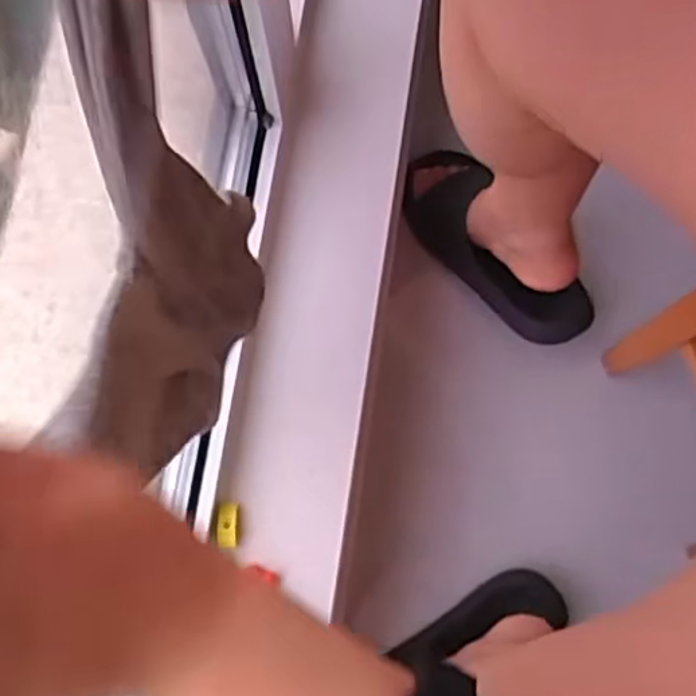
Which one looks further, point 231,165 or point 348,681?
point 231,165

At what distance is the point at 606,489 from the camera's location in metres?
0.989

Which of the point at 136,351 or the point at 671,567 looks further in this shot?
the point at 671,567

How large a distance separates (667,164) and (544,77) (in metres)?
0.096

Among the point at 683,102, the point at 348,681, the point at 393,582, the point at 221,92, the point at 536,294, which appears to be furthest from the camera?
the point at 393,582

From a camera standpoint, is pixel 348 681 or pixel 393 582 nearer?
pixel 348 681

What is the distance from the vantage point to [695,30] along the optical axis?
0.444 metres

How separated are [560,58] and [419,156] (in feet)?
1.571

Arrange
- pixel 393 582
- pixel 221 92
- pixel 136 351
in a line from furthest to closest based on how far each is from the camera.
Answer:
pixel 393 582, pixel 221 92, pixel 136 351

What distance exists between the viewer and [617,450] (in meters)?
0.978

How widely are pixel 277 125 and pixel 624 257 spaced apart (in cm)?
35.9

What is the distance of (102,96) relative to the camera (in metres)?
0.348

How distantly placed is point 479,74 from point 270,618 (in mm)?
386

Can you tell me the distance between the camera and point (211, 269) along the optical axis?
529mm

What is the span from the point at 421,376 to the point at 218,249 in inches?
29.71

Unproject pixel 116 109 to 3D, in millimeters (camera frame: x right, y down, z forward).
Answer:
(-99, -101, 355)

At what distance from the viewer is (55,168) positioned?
836 millimetres

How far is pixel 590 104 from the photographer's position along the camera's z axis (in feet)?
1.662

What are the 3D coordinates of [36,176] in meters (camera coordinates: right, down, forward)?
(-0.313, -0.173, 0.842)

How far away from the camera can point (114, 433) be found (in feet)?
1.296

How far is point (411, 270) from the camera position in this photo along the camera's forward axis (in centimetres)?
127.7

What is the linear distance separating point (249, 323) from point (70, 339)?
11.27 inches

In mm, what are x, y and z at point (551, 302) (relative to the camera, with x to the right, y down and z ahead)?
(209, -46, 844)
